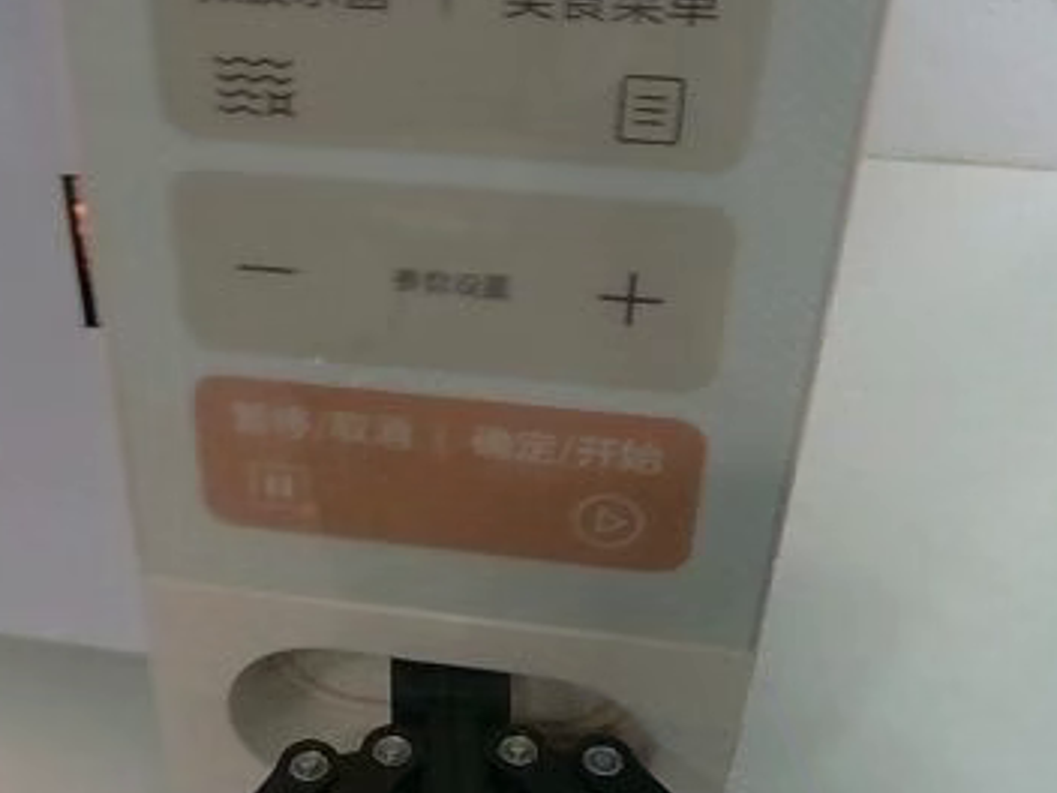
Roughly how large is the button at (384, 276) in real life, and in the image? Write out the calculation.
Actual size: about 5.7 cm
Opposite edges: (182, 261), (724, 302)
Size in pixels = sqrt((724 - 182)^2 + (302 - 261)^2) = 544 px
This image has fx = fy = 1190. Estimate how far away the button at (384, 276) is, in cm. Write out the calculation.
Depth = focal length * actual size / size in pixels = 1190 * 5.7 / 544 = 12.5 cm
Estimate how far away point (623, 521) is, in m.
0.134
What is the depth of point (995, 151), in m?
0.402
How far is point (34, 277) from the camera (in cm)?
13.4
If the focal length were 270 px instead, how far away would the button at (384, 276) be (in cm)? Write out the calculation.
Depth = focal length * actual size / size in pixels = 270 * 5.7 / 544 = 2.8 cm
